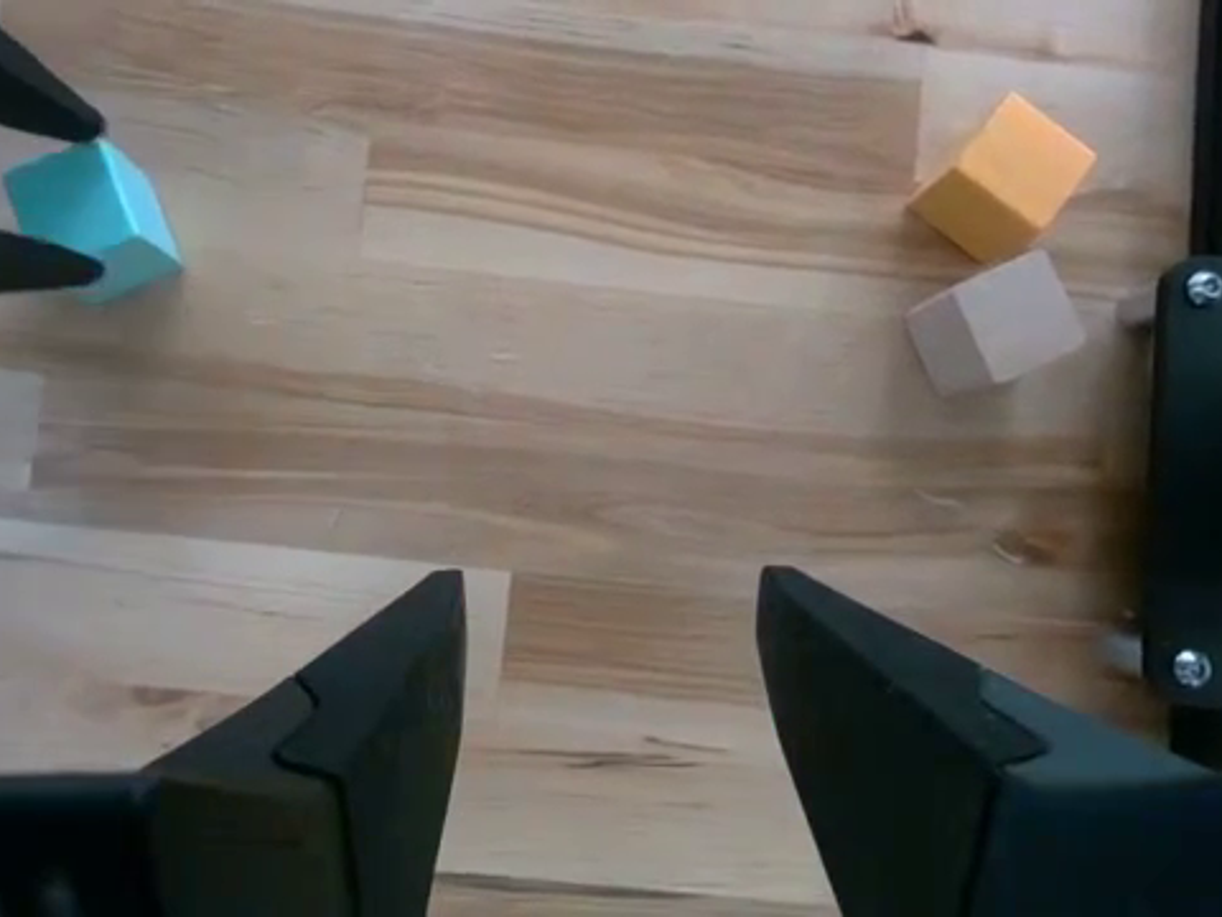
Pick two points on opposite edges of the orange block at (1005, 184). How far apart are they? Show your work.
Real size ≈ 3.2 cm
Opposite edges: (961, 150), (1052, 220)
Size in the image = √((1052 − 961)² + (220 − 150)²) = 115 px
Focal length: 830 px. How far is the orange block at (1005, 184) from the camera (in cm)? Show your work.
Depth = focal length × real size ÷ size in the image = 830 × 3.2 ÷ 115 = 23.1 cm
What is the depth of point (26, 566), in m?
0.242
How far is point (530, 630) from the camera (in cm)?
24.5
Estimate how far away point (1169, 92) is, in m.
0.263
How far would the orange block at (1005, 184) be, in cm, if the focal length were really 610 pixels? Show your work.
Depth = focal length × real size ÷ size in the image = 610 × 3.2 ÷ 115 = 17.0 cm
